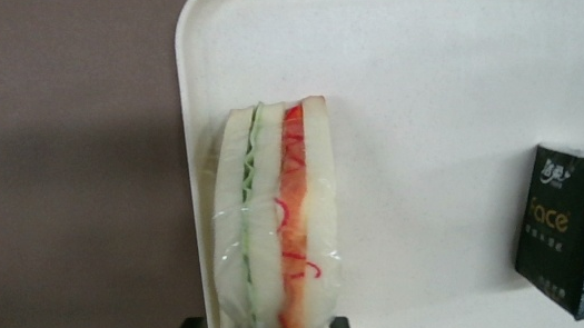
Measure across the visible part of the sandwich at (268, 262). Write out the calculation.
True span: about 4.3 cm
Endpoints: (213, 262), (338, 263)
Apparent span = sqrt((338 - 213)^2 + (263 - 262)^2) = 125 px
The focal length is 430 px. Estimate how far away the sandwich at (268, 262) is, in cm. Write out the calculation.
Depth = focal length * true span / apparent span = 430 * 4.3 / 125 = 14.8 cm
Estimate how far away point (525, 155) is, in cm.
23.4
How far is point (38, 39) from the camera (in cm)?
20.0
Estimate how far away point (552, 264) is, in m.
0.211
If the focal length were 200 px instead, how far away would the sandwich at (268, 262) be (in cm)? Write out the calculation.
Depth = focal length * true span / apparent span = 200 * 4.3 / 125 = 6.9 cm
